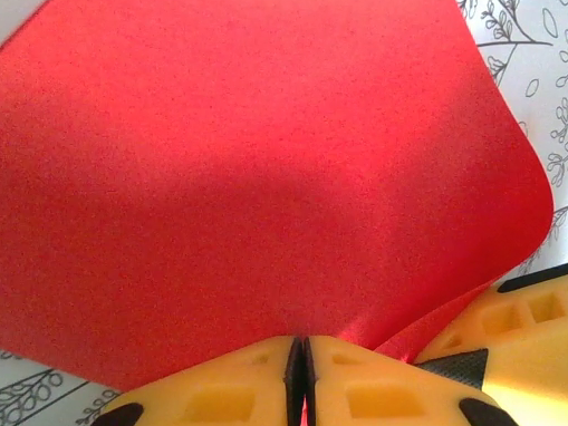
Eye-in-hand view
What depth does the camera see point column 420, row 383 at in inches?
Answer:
2.7 inches
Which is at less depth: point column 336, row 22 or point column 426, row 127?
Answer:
point column 336, row 22
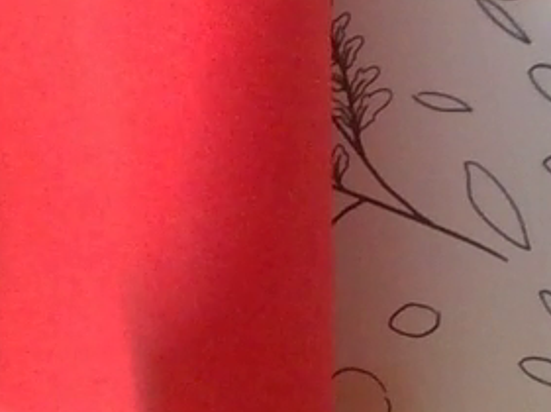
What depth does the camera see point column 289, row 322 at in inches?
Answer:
3.2 inches
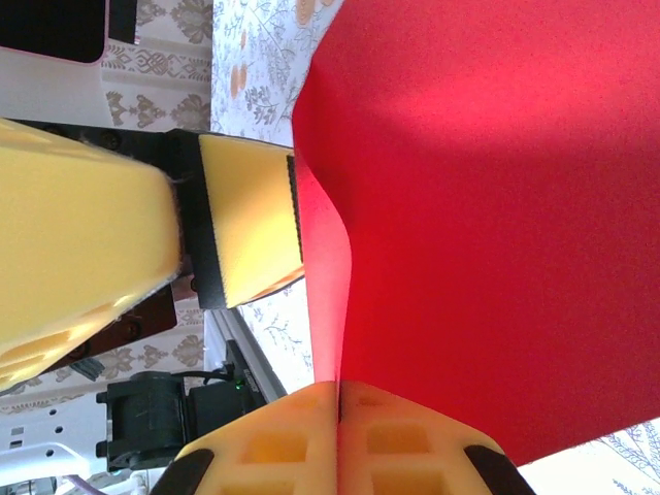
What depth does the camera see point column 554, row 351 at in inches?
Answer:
4.7 inches
